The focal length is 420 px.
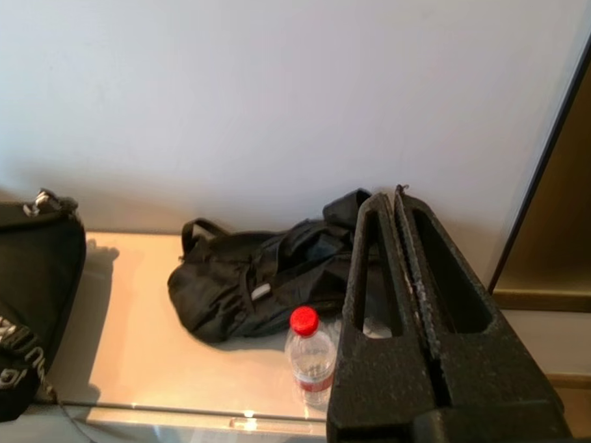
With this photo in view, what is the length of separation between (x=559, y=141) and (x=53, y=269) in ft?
2.73

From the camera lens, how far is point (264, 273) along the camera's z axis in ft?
2.35

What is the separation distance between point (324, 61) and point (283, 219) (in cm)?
34.4

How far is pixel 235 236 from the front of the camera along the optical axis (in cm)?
79.7

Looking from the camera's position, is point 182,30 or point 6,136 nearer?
point 182,30

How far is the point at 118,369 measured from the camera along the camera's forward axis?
0.72 meters

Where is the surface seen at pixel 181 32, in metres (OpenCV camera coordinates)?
(-0.155, -0.260, 0.593)

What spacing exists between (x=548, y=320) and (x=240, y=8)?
1.03 metres

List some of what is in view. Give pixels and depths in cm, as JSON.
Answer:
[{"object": "bottle", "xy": [309, 352], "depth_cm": 51.9}, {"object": "small black bag", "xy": [261, 277], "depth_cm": 70.6}]

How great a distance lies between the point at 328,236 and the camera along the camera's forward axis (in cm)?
70.0

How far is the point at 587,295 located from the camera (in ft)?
3.13

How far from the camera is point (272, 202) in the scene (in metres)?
0.82

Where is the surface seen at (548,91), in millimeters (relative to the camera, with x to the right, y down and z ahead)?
(363, -188, 568)

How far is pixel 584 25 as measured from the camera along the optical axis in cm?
49.8

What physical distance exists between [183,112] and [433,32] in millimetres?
398

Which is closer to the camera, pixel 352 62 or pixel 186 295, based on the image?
pixel 352 62

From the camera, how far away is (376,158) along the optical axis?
2.301 feet

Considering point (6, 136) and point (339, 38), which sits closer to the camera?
point (339, 38)
